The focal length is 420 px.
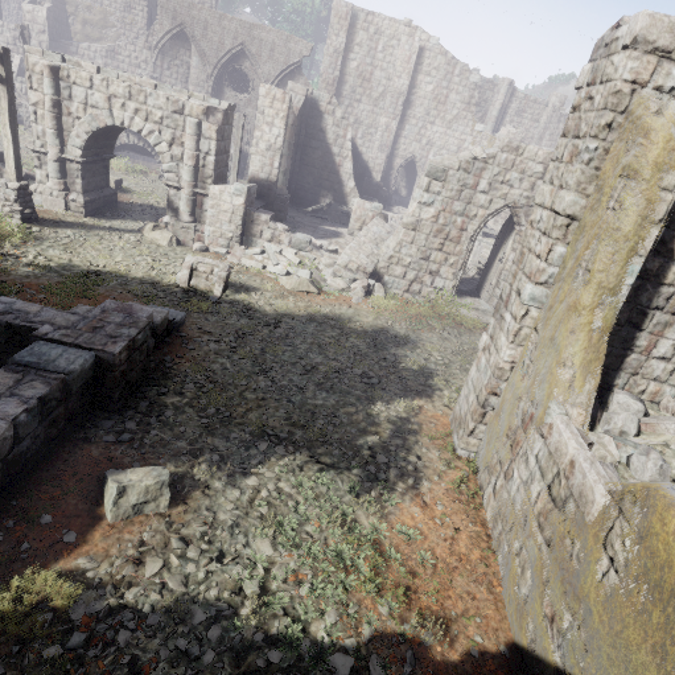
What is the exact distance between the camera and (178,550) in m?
5.33

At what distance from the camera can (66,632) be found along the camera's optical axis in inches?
170

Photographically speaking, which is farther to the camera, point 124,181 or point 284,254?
point 124,181

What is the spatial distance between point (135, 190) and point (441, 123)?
22202 mm

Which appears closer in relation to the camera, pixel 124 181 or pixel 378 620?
pixel 378 620

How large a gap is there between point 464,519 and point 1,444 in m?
6.32

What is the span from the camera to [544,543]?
4.94m

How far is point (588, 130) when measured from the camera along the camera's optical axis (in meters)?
5.93

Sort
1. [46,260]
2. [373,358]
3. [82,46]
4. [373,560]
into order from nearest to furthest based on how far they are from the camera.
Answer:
[373,560]
[373,358]
[46,260]
[82,46]

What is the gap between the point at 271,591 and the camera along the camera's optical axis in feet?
16.6

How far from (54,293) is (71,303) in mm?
635

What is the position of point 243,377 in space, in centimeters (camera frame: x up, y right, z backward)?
(-85, -195, -910)

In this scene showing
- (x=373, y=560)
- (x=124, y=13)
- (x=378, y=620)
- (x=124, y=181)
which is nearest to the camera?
(x=378, y=620)

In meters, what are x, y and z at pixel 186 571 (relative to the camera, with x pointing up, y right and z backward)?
(-2.77, -1.76, -5.11)

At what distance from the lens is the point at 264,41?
30.4 meters

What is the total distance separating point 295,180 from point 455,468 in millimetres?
21039

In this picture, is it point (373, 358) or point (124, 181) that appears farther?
point (124, 181)

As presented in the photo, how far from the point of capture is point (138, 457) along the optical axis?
6.57 m

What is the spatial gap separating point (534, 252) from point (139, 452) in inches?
278

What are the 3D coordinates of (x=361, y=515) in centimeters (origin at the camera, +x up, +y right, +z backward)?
(-269, 38, -632)

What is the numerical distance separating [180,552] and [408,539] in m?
3.06

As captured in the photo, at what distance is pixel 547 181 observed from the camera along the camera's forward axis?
6.96 meters

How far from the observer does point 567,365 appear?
19.0 feet
